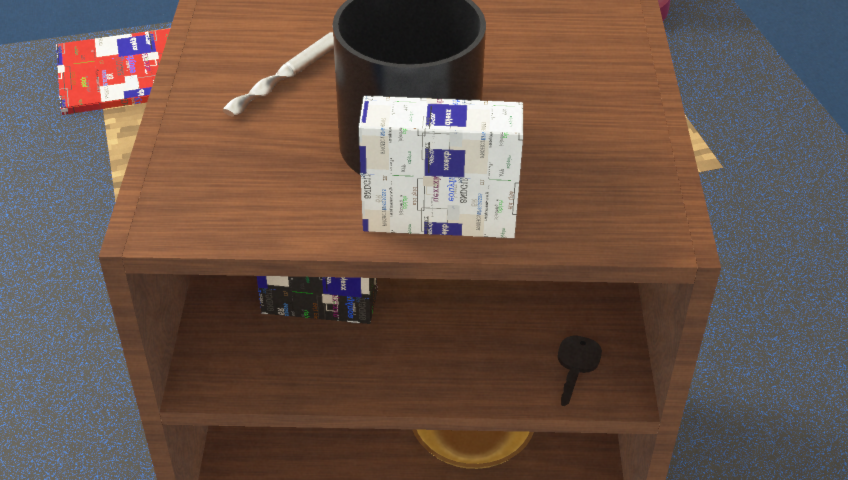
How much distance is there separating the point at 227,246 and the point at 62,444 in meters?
0.492

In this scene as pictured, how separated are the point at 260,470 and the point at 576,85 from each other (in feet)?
1.165

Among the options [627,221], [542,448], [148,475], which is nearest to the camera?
[627,221]

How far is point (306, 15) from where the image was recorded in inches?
30.78

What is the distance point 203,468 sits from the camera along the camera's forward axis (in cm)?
83.4

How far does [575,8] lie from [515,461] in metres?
0.325

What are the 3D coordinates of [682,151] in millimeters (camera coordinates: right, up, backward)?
(152, 52, -680)

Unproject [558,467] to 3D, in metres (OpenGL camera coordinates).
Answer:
(0.097, -0.165, -0.837)

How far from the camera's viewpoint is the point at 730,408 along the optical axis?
41.72 inches

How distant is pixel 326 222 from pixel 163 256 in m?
0.089

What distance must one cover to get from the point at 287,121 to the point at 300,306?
12.8 centimetres

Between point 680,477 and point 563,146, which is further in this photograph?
point 680,477

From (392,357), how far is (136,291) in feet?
0.572

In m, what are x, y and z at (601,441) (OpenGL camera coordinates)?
(0.131, -0.149, -0.854)

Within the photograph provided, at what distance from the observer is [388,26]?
67.2 centimetres

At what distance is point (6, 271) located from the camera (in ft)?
3.869

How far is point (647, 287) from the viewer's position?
2.466 feet

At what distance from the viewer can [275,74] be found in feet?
2.404

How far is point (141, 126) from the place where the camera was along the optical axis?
2.272ft

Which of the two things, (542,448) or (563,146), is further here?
(542,448)

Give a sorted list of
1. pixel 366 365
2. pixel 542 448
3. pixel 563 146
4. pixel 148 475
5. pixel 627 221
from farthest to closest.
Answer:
pixel 148 475 → pixel 542 448 → pixel 366 365 → pixel 563 146 → pixel 627 221

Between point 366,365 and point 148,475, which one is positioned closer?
point 366,365

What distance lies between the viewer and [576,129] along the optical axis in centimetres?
69.5
